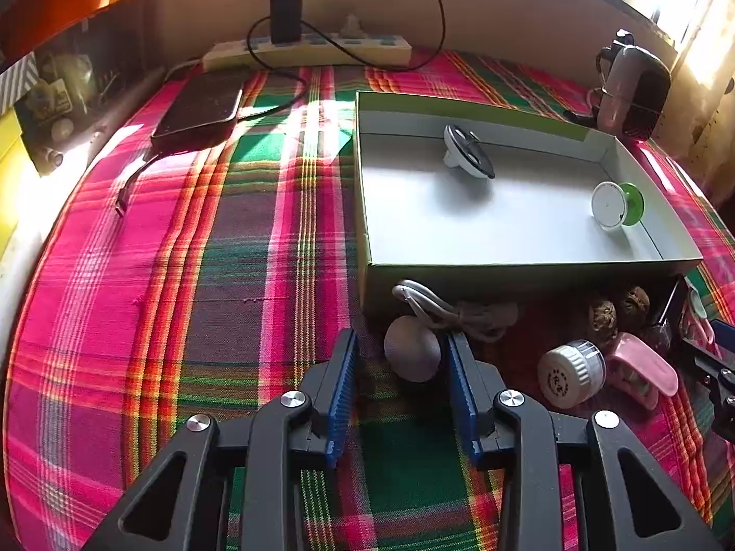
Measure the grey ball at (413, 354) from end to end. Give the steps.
True size ≈ 2.7 cm
Endpoints: (399, 317), (425, 382)
Size in the image = √((425 - 399)² + (382 - 317)²) = 70 px
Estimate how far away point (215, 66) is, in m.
0.28
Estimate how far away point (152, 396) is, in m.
0.10
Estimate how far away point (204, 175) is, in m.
0.18
